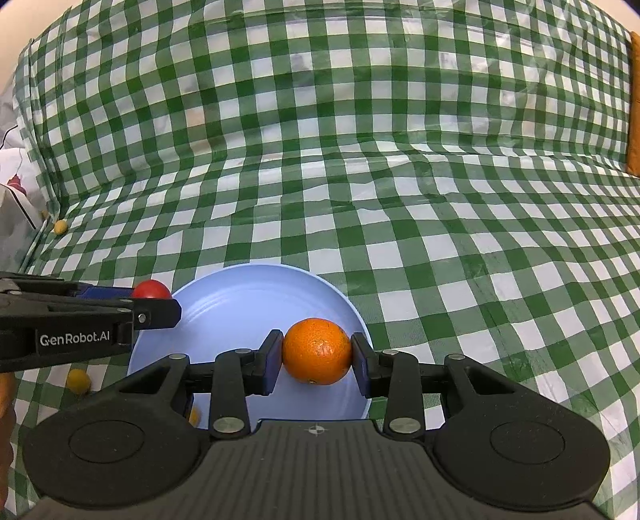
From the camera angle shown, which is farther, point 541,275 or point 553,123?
point 553,123

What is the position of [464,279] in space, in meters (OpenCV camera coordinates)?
(0.146, 0.012, 0.271)

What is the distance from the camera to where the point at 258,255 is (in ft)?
1.02

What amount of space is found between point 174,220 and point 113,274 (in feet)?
0.37

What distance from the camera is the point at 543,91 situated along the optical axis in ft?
1.23

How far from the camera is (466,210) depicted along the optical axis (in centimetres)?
33.7

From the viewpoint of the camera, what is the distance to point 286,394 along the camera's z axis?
206 mm

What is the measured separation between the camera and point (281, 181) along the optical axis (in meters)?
0.40

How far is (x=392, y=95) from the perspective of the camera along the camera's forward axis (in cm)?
41.4

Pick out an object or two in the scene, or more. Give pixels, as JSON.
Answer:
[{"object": "white patterned fabric", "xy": [12, 192]}]

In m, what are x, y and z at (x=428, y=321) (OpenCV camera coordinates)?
(0.098, 0.048, 0.248)

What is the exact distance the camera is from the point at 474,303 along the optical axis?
253 millimetres

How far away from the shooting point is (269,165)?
423mm

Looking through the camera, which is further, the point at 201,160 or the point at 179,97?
the point at 201,160

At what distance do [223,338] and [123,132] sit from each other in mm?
427

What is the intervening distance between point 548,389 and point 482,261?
0.490 feet

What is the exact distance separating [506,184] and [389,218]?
0.22 metres

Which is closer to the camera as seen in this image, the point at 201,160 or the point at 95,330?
the point at 95,330
